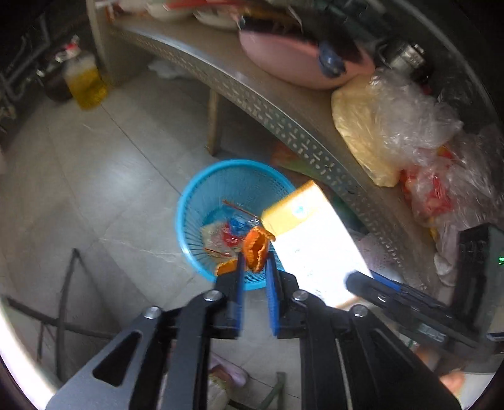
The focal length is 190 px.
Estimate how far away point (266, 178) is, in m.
0.415
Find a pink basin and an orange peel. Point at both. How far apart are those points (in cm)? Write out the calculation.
Pink basin: pixel (299, 60), depth ≈ 19.7 cm
Orange peel: pixel (255, 248), depth ≈ 11.9 cm
Difference in the image plane ≈ 23.7 cm
Depth difference = 19.7 - 11.9 = 7.8 cm
Distance = √(difference in the image plane² + depth difference²) = √(23.7² + 7.8²) = 25.0 cm
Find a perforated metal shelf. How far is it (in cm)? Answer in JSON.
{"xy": [283, 123], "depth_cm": 25.6}
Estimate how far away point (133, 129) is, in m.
0.580
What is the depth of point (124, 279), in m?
0.464
